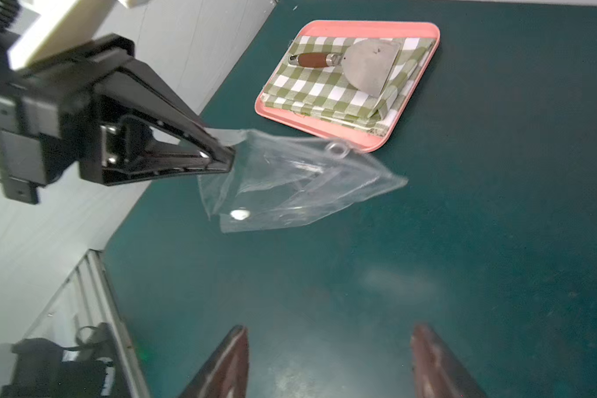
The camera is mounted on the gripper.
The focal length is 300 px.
planar gripper move to the scraper at x=369, y=64: right by 7.1 cm, then up by 2.7 cm
the scraper at x=369, y=64 camera distance: 47.2 cm
